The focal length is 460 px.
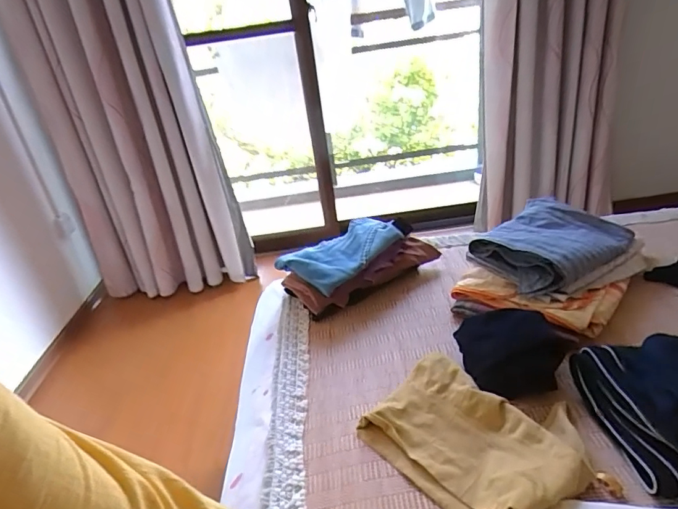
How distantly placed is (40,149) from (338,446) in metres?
2.108

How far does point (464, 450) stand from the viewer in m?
0.607

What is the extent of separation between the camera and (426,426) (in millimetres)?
650

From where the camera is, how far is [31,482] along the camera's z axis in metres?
0.188

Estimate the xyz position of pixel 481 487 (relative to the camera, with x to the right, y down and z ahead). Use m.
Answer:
(0.171, 0.278, 0.545)

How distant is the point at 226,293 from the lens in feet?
7.249

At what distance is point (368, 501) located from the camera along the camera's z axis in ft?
1.858

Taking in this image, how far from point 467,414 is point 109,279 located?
2.087 metres

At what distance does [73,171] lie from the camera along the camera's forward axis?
2105 millimetres

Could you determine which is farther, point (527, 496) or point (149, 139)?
point (149, 139)

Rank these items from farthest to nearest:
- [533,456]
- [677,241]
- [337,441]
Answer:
[677,241] > [337,441] > [533,456]

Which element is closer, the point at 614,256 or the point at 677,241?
the point at 614,256

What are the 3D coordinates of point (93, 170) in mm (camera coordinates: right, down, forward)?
(-1125, -386, 2091)

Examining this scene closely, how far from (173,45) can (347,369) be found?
172.0 cm

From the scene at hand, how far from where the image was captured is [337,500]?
0.577 m

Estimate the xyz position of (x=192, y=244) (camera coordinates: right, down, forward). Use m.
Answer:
(-0.707, -0.046, 2.199)

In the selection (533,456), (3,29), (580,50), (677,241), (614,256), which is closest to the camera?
(533,456)

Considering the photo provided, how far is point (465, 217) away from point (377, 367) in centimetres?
196.5

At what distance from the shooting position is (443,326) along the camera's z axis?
842 mm

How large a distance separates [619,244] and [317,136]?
6.061 feet

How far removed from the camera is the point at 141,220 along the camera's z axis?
2.140 metres

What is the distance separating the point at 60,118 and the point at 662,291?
7.499 ft

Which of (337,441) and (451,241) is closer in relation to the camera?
(337,441)
